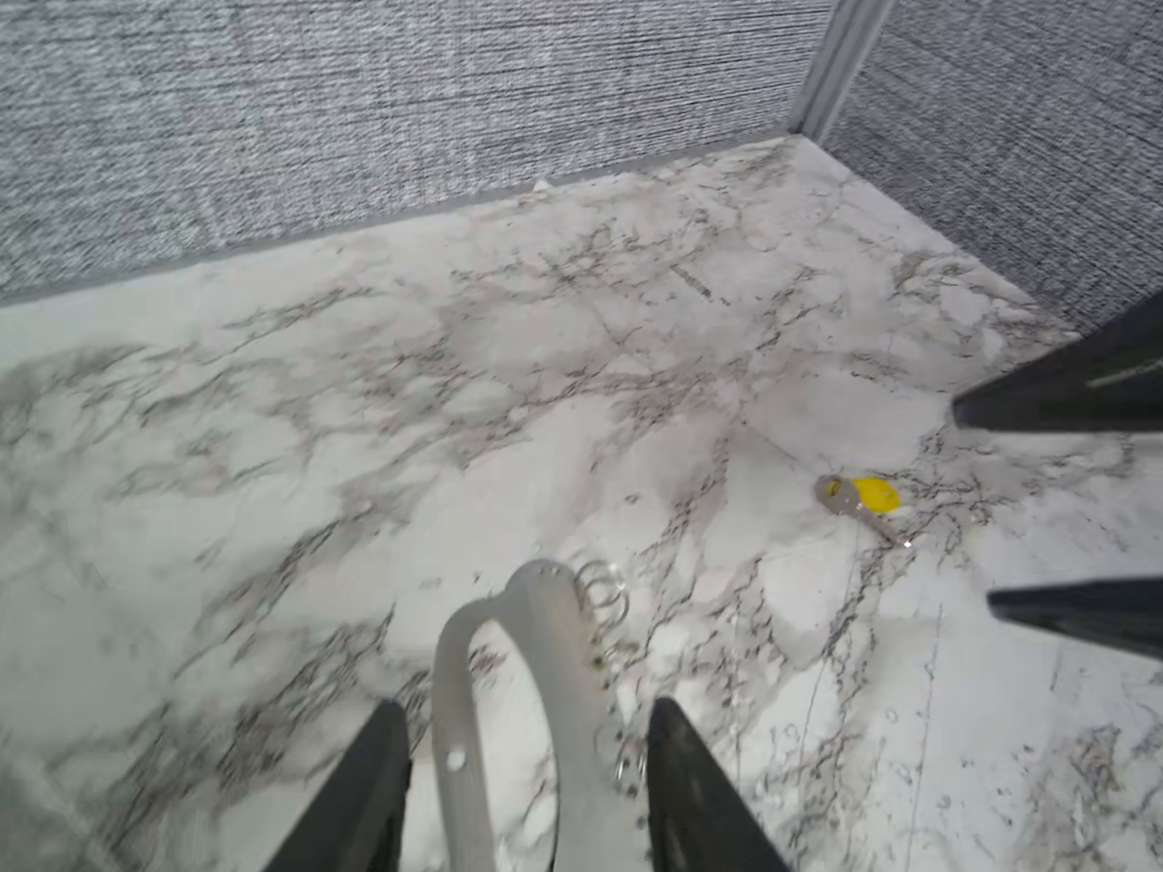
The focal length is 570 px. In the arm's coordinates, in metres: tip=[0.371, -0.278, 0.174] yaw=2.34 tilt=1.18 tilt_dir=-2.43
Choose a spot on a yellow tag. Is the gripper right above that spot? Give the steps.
Yellow tag: pixel (879, 497)
Going straight down, the gripper lands at: (461, 848)
Gap right in the image: about 0.246 m
Gap up in the image: about 0.163 m
Image right, in the arm's axes = (cos(yaw), sin(yaw)) = (cos(2.34), sin(2.34)) = (-0.696, 0.718)
Image up, in the arm's axes = (-sin(yaw), cos(yaw)) = (-0.718, -0.696)
Move = gap right * image right + gap up * image up = 0.246 * (-0.696, 0.718) + 0.163 * (-0.718, -0.696) = (-0.288, 0.063) m
Goal = tip + move = (0.371, -0.278) + (-0.288, 0.063) = (0.083, -0.215) m
Distance to move = sqrt((-0.288)^2 + 0.063^2) = 0.295 m
Lined up (within 0.02 m)? 0.295 >= 0.02, so no
